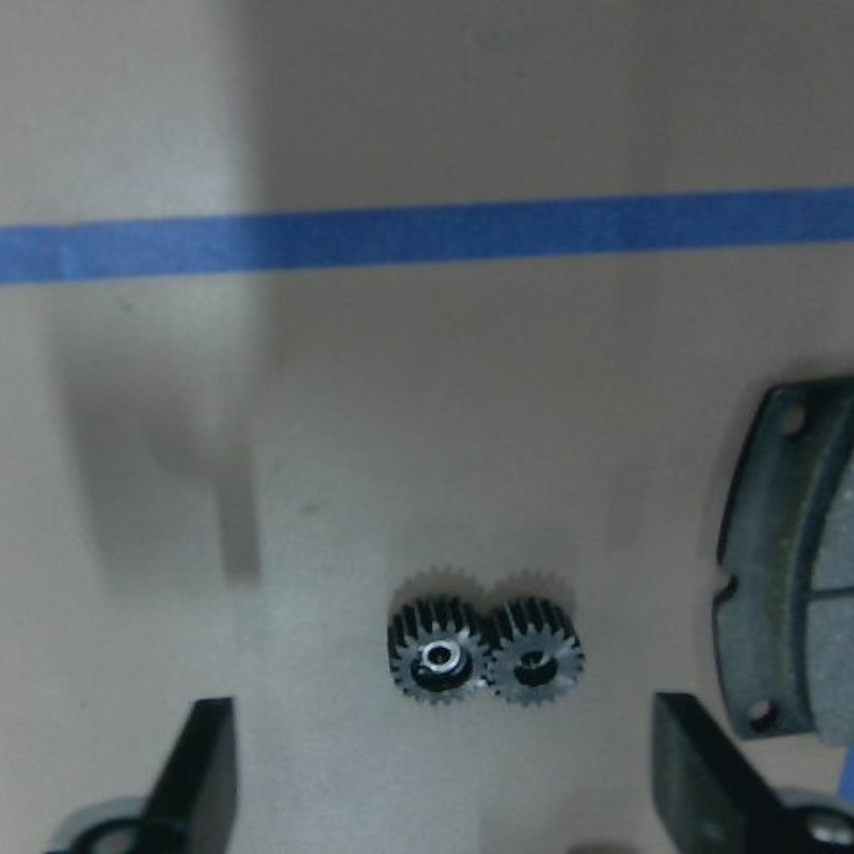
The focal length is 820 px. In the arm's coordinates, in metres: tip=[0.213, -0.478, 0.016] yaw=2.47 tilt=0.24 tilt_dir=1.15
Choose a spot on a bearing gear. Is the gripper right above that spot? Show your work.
Bearing gear: at (438, 678)
Where the gripper would land: (429, 672)
Error right in the image ~ 0.002 m
Error up in the image ~ -0.002 m
Image right, in the arm's axes = (cos(yaw), sin(yaw)) = (cos(2.47), sin(2.47)) = (-0.783, 0.622)
Image up, in the arm's axes = (-sin(yaw), cos(yaw)) = (-0.622, -0.783)
Move = error right * image right + error up * image up = 0.002 * (-0.783, 0.622) + (-0.002) * (-0.622, -0.783) = (0.000, 0.003) m
Target = tip + move = (0.213, -0.478) + (0.000, 0.003) = (0.213, -0.475) m
Distance to move = sqrt(0.000**2 + 0.003**2) = 0.003 m
Lined up (within 0.02 m)? 0.003 < 0.02, so yes
